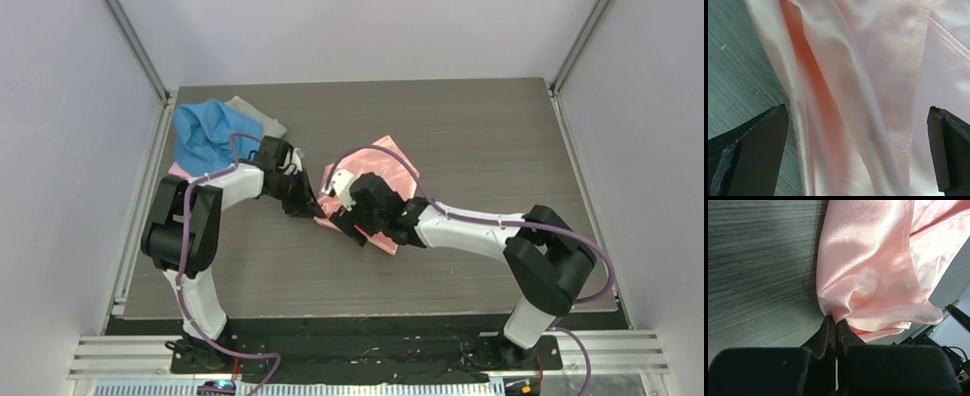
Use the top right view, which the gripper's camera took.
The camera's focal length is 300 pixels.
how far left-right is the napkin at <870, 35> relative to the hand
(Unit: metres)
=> right by 0.007
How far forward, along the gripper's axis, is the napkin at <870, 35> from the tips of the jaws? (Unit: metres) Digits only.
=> 0.072
